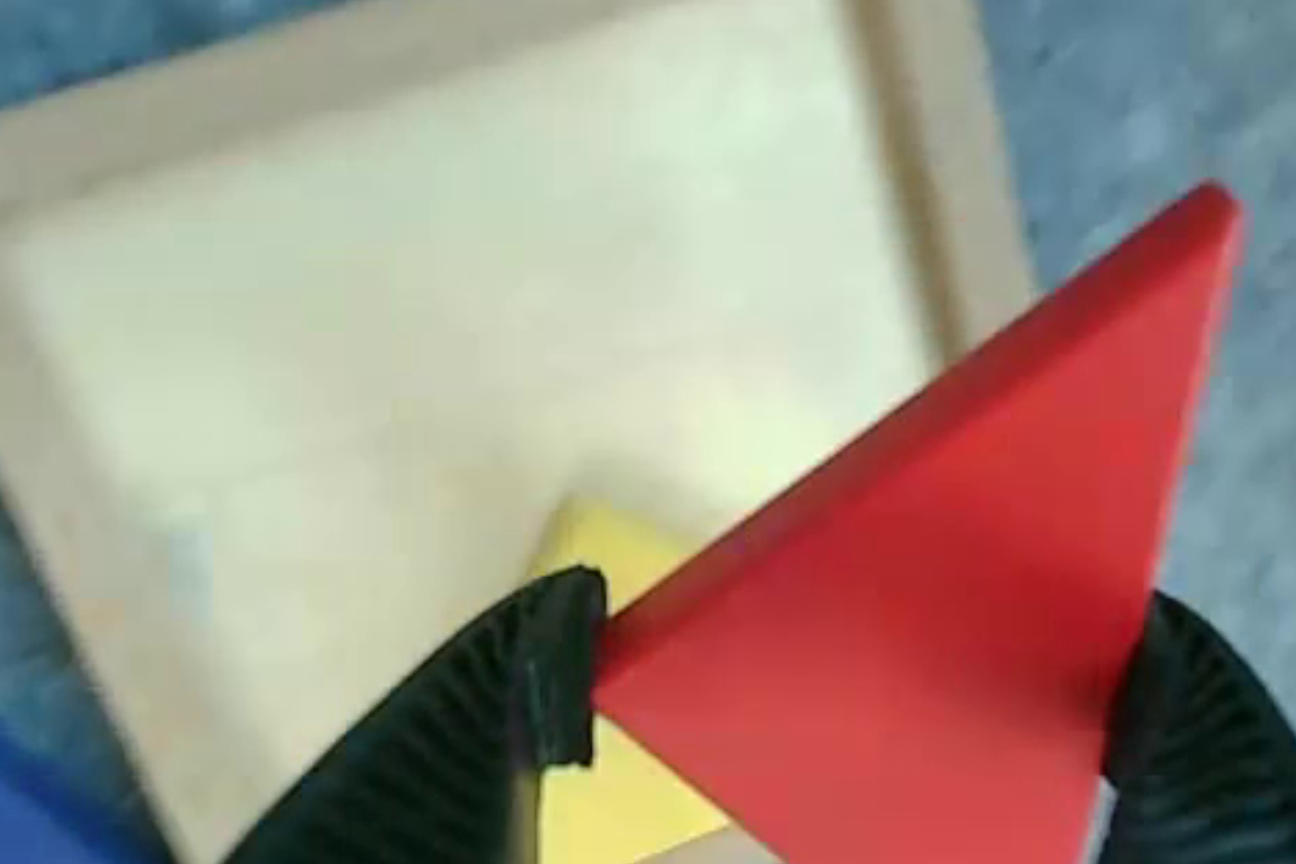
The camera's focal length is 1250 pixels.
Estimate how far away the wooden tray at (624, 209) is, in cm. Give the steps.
Physical size ~ 12.5 cm
Opposite edges: (21, 523), (981, 67)
Apparent size = sqrt((981 - 21)**2 + (523 - 67)**2) = 1063 px
Depth = focal length * physical size / apparent size = 1250 * 12.5 / 1063 = 14.7 cm
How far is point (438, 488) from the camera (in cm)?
15.7
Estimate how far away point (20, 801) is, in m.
0.152
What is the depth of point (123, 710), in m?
0.149
